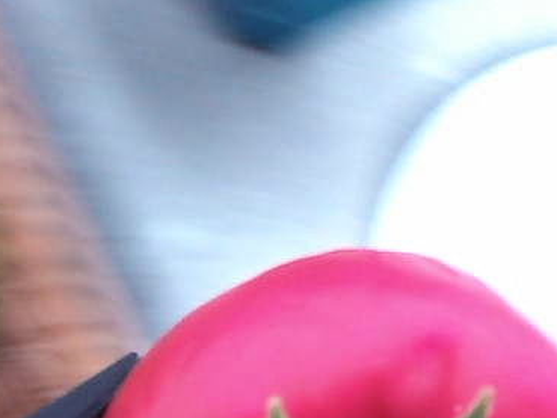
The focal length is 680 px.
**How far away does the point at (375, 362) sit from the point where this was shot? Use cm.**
7.8

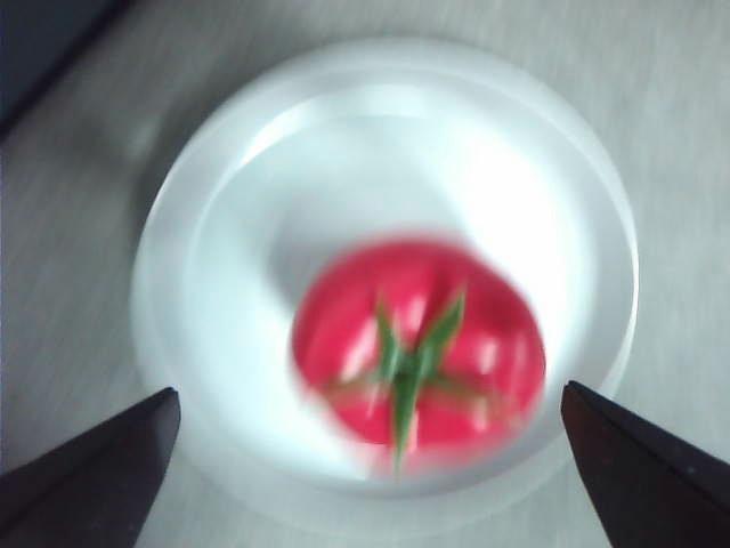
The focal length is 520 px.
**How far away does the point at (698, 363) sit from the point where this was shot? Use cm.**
22.9

